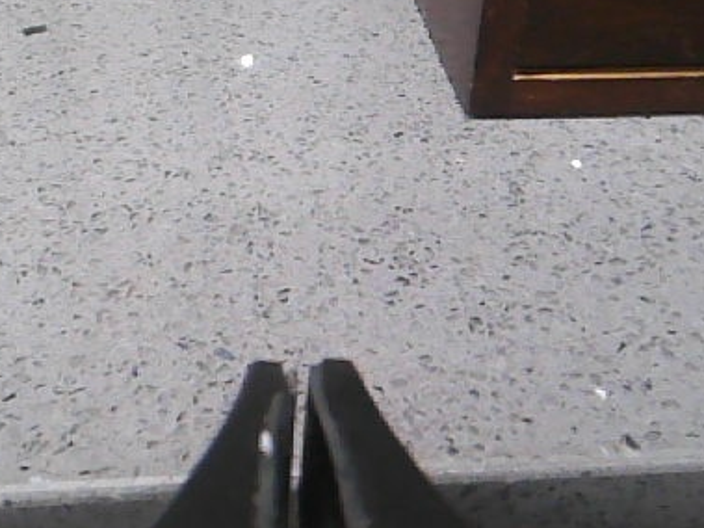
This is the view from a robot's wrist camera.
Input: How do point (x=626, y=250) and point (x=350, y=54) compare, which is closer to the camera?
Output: point (x=626, y=250)
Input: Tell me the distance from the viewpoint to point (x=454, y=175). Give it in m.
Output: 0.245
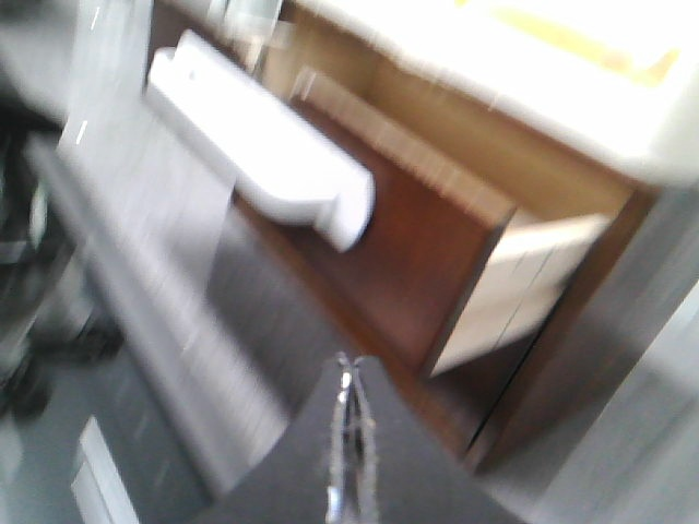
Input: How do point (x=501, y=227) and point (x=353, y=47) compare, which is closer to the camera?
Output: point (x=501, y=227)
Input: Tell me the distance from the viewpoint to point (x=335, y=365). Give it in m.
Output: 0.107
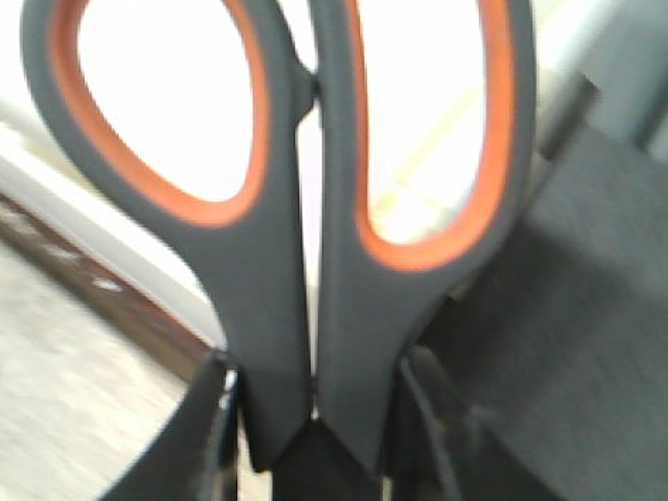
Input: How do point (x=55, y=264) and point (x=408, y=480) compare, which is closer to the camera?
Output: point (x=408, y=480)
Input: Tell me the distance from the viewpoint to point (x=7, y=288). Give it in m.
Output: 0.339
